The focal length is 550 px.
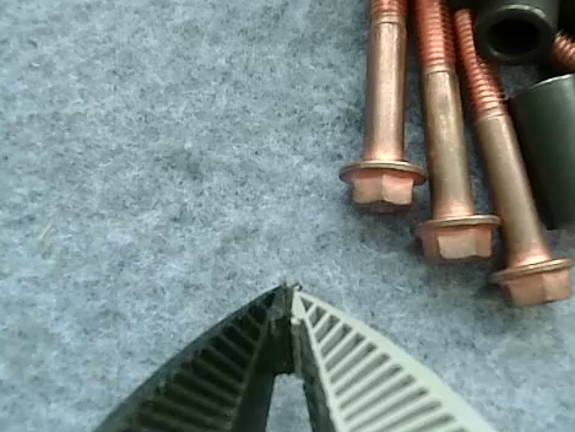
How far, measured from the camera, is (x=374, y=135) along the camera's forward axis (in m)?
0.129

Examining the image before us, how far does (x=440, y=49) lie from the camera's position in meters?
0.133

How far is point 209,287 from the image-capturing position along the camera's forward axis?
0.454ft

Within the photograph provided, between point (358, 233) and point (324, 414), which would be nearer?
point (324, 414)

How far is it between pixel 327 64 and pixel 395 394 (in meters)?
0.085

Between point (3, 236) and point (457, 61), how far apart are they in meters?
0.121

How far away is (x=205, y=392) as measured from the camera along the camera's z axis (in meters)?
0.097

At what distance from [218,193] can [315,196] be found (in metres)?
0.024

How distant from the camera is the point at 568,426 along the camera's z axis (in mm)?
130

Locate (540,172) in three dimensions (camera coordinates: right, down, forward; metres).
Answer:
(0.059, -0.010, 0.126)

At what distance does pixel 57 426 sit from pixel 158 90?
0.283 feet

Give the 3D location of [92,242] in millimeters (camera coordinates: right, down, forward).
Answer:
(-48, 7, 141)

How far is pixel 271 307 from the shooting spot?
12.4 centimetres

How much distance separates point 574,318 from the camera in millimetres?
133

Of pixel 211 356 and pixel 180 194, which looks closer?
pixel 211 356

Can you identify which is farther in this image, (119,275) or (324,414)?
(119,275)

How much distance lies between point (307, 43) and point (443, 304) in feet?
0.246

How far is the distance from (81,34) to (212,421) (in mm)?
106

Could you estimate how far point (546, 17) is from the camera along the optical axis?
125mm

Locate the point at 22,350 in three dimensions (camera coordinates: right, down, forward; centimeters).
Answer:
(-6.4, 3.3, 14.0)

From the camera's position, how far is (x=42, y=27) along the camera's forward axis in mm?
147
